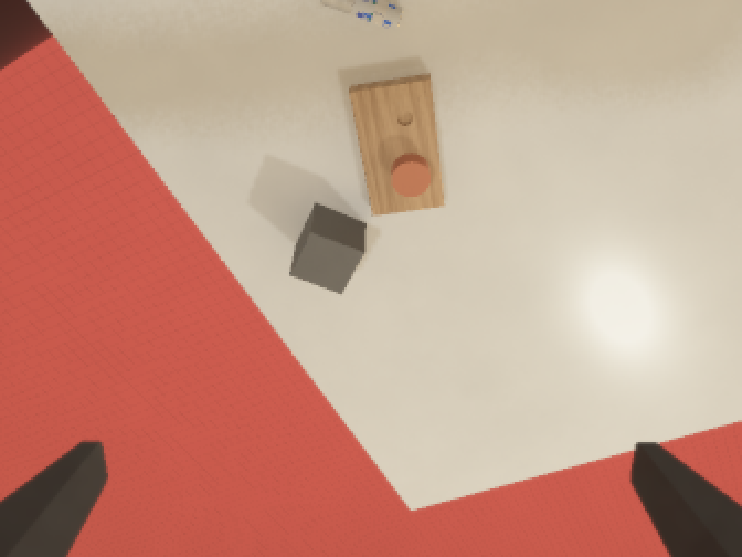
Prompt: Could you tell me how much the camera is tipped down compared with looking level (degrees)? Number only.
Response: 54

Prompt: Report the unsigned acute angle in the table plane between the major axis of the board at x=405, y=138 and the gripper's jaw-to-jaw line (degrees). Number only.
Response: 81

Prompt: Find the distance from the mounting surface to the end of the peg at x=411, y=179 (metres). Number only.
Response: 0.014

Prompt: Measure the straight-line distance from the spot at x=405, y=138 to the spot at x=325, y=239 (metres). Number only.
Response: 0.092

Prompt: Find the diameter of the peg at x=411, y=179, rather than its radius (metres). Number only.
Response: 0.028

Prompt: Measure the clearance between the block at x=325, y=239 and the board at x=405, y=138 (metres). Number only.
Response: 0.013

